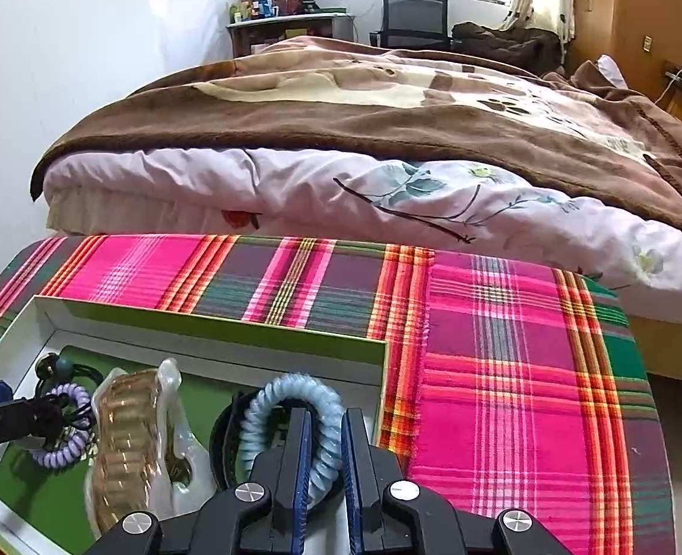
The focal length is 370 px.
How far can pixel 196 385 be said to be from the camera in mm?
177

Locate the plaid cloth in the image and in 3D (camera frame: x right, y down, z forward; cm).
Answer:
(504,376), at (8.9, 5.1, 17.9)

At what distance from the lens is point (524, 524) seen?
0.055m

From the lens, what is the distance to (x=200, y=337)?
0.175m

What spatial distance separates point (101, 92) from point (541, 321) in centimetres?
178.9

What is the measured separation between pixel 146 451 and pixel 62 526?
0.305 feet

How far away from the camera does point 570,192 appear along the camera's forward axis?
474 millimetres

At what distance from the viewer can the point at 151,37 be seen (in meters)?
1.384

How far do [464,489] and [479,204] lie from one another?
1.203 ft

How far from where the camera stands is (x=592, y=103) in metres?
1.080

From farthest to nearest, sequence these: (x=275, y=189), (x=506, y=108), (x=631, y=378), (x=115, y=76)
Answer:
(x=115, y=76)
(x=506, y=108)
(x=275, y=189)
(x=631, y=378)

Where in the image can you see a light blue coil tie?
(293, 406)

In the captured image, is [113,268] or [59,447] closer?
[59,447]

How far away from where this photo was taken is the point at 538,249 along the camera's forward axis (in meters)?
0.419

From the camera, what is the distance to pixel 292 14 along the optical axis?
1.972 meters

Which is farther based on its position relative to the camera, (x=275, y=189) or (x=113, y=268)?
(x=275, y=189)

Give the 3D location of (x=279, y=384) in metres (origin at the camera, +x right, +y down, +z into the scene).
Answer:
(-0.026, 0.044, 0.146)

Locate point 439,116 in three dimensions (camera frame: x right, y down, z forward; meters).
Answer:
(0.195, -0.323, 0.658)

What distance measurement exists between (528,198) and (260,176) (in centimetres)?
36.8
